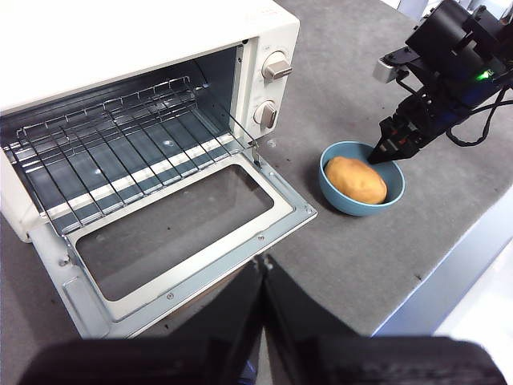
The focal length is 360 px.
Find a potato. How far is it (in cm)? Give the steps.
Pixel: (351, 176)
Opposite edges: (329, 161), (384, 198)
Apparent span = √((384 − 329)² + (198 − 161)²) = 66 px
True span ≈ 9.0 cm
Depth = focal length × true span / apparent span = 360 × 9.0 / 66 = 49.1 cm
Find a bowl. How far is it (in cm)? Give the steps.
Pixel: (389, 170)
Opposite edges: (319, 178), (403, 178)
Apparent span = 403 − 319 = 84 px
True span ≈ 11.6 cm
Depth = focal length × true span / apparent span = 360 × 11.6 / 84 = 49.7 cm
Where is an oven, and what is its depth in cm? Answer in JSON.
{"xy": [141, 192], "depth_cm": 45.6}
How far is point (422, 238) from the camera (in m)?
0.516
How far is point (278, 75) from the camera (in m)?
0.443
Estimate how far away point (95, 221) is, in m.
0.421
